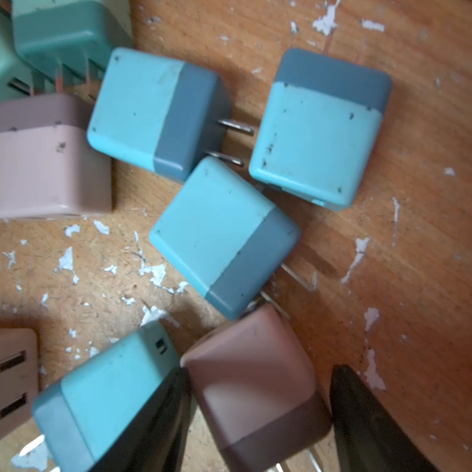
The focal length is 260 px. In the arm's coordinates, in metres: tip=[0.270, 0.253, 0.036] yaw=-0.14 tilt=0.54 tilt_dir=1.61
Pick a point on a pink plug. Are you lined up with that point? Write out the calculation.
Pink plug: pixel (259, 396)
Where the gripper would land: (261, 380)
Gap right in the image ~ 0.001 m
Gap up in the image ~ 0.002 m
Image right, in the arm's axes = (cos(yaw), sin(yaw)) = (cos(-0.14), sin(-0.14)) = (0.990, -0.140)
Image up, in the arm's axes = (-sin(yaw), cos(yaw)) = (0.140, 0.990)
Move = gap right * image right + gap up * image up = 0.001 * (0.990, -0.140) + 0.002 * (0.140, 0.990) = (0.001, 0.002) m
New position = tip + move = (0.270, 0.253) + (0.001, 0.002) = (0.271, 0.255) m
Distance to move = sqrt(0.001**2 + 0.002**2) = 0.002 m
Lined up (within 0.02 m)? 0.002 < 0.02, so yes
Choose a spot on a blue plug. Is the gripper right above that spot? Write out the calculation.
Blue plug: pixel (107, 393)
Where the gripper would land: (261, 380)
Gap right in the image ~ -0.059 m
Gap up in the image ~ -0.006 m
Image right, in the arm's axes = (cos(yaw), sin(yaw)) = (cos(-0.14), sin(-0.14)) = (0.990, -0.140)
Image up, in the arm's axes = (-sin(yaw), cos(yaw)) = (0.140, 0.990)
Move = gap right * image right + gap up * image up = -0.059 * (0.990, -0.140) + (-0.006) * (0.140, 0.990) = (-0.059, 0.002) m
New position = tip + move = (0.270, 0.253) + (-0.059, 0.002) = (0.211, 0.255) m
Distance to move = sqrt((-0.059)**2 + 0.002**2) = 0.059 m
Lined up (within 0.02 m)? 0.059 >= 0.02, so no
